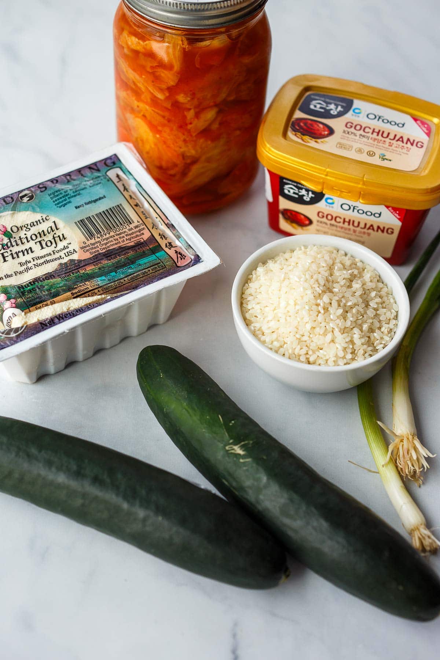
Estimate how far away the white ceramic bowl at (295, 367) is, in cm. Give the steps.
Edge pixels: (232, 314), (410, 314)
Real size ~ 9.1 cm
Size in the image = 410 - 232 = 178 px
Focal length ~ 1180 px
Depth = focal length * real size / size in the image = 1180 * 9.1 / 178 = 60.3 cm
